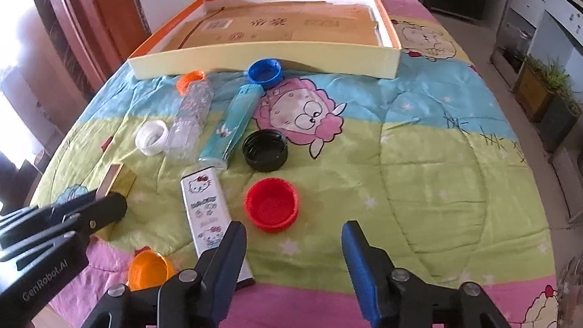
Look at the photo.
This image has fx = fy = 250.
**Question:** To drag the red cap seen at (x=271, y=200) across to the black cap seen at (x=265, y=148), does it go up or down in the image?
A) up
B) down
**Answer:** A)

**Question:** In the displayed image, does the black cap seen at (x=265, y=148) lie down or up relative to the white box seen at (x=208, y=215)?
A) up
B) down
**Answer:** A)

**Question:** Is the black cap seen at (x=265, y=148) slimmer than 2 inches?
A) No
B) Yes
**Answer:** B)

